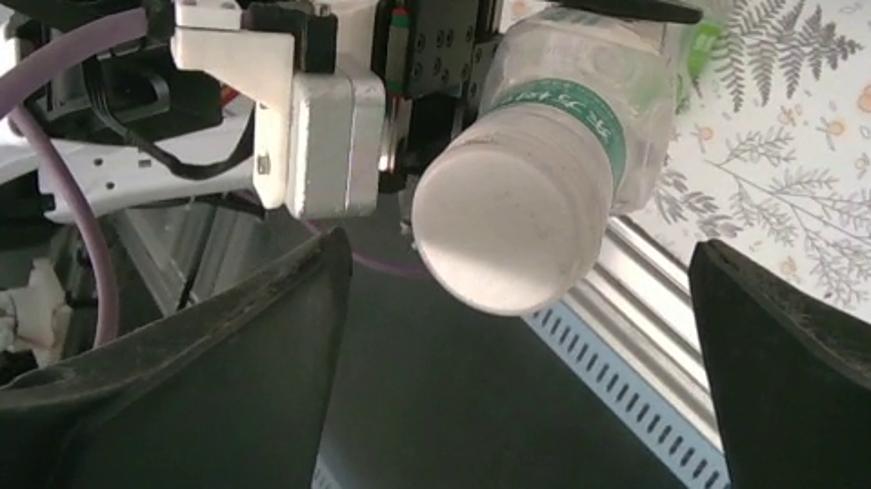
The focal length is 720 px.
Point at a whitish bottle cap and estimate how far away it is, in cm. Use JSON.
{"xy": [510, 213], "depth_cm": 14.7}
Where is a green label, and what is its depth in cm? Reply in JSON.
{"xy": [562, 95], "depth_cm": 18.4}
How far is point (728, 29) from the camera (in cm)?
49.9
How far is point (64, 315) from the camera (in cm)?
124.4
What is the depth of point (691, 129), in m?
0.518
